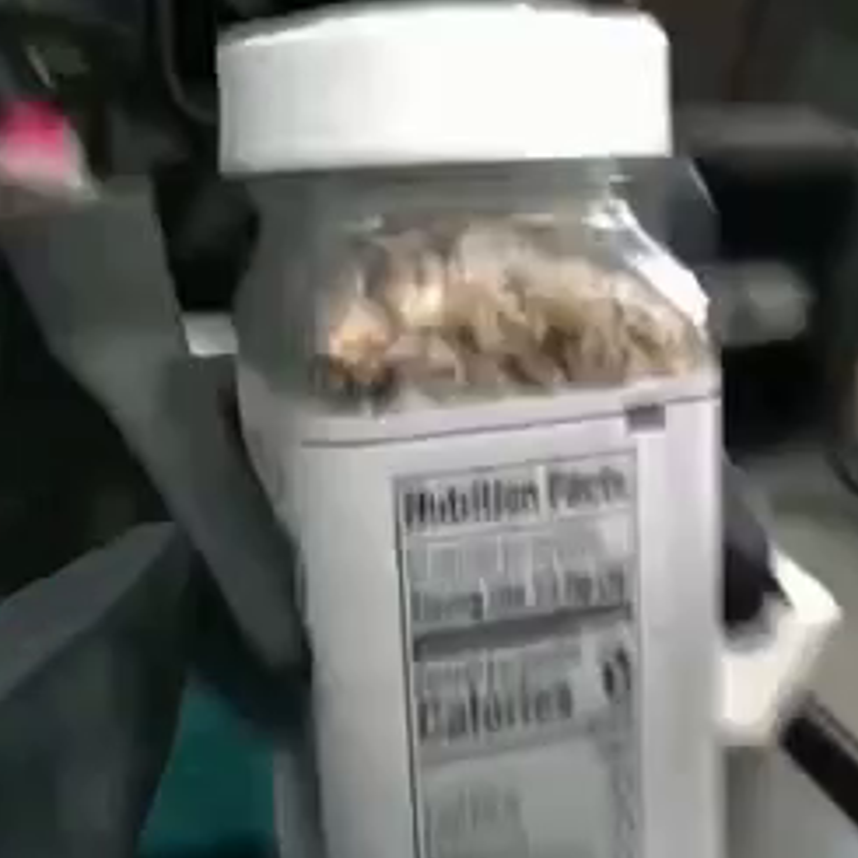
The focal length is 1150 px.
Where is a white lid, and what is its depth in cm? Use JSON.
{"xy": [407, 82], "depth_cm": 9.8}
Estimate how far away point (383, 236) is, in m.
0.103
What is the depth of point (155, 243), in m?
0.147
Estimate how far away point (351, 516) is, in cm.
10.2
